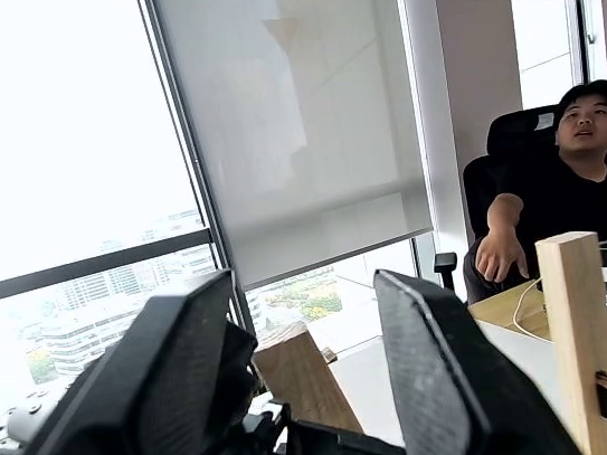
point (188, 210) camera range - 140 centimeters
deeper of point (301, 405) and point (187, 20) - Point (187, 20)
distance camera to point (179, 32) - 140 centimeters
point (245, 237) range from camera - 154 centimeters
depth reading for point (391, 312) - 8 centimeters
